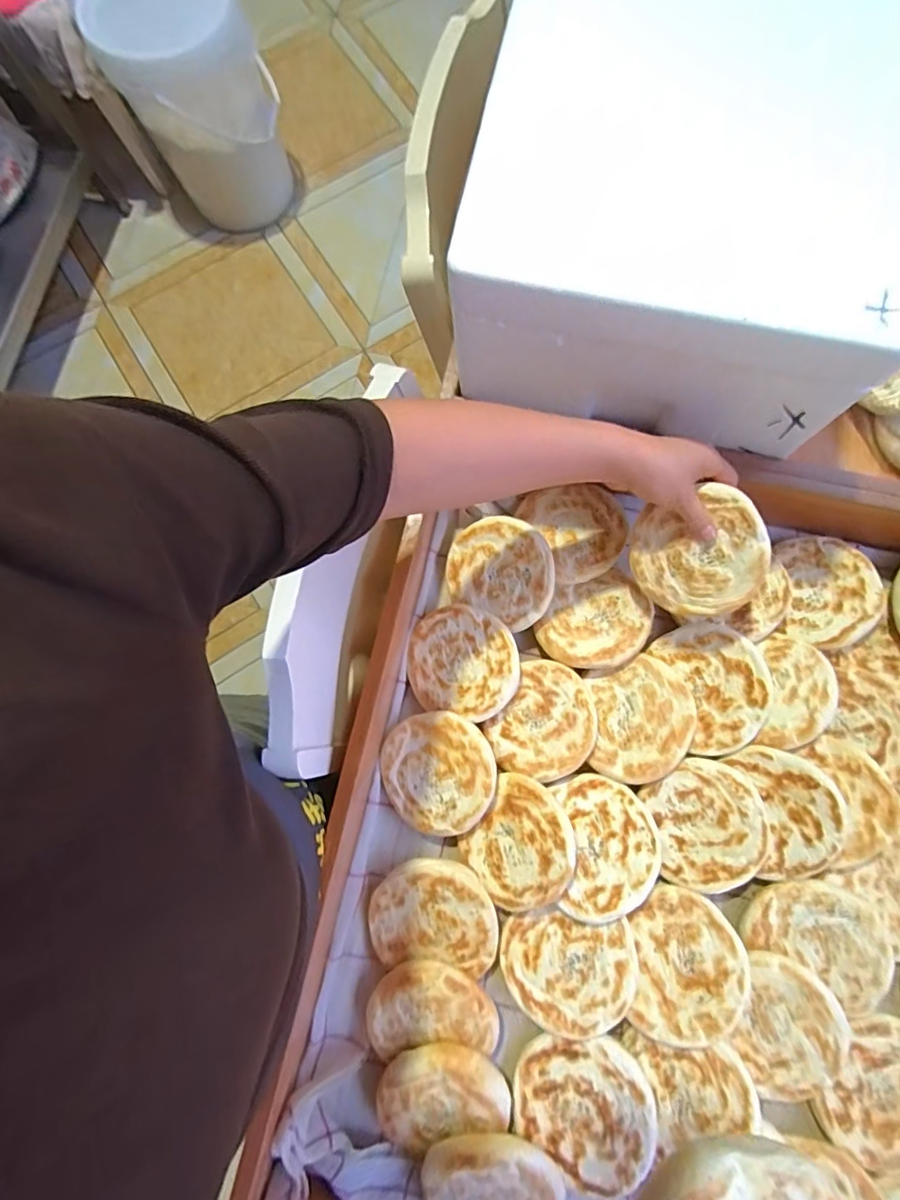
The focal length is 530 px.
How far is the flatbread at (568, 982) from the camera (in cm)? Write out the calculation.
Endpoints: (500, 970), (638, 970)
Real span ≈ 13.0 cm
Span in pixels = 638 - 500 = 138 px
Distance = focal length × real span / span in pixels = 530 × 13.0 / 138 = 49.9 cm
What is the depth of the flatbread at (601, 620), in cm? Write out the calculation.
Endpoints: (534, 625), (652, 624)
Real span ≈ 12.3 cm
Span in pixels = √((652 - 534)² + (625 - 624)²) = 118 px
Distance = focal length × real span / span in pixels = 530 × 12.3 / 118 = 55.2 cm
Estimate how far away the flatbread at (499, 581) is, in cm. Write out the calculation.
Endpoints: (511, 516), (511, 632)
Real span ≈ 12.2 cm
Span in pixels = 632 - 516 = 116 px
Distance = focal length × real span / span in pixels = 530 × 12.2 / 116 = 55.7 cm
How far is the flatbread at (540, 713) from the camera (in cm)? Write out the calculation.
Endpoints: (540, 657), (540, 783)
Real span ≈ 12.5 cm
Span in pixels = 783 - 657 = 126 px
Distance = focal length × real span / span in pixels = 530 × 12.5 / 126 = 52.6 cm
